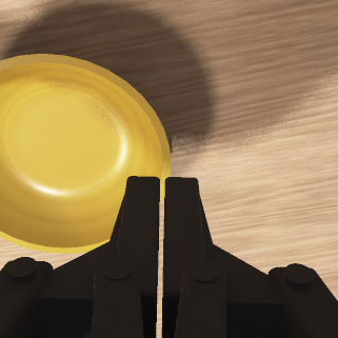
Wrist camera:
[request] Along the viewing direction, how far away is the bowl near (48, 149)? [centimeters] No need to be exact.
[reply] 19
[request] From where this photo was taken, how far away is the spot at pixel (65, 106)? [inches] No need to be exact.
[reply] 7
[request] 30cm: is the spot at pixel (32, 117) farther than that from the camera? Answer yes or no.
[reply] No
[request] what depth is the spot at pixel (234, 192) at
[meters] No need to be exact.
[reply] 0.21
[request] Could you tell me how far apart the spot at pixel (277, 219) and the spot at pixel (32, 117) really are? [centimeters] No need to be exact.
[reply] 11
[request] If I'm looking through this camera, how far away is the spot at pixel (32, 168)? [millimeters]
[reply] 199
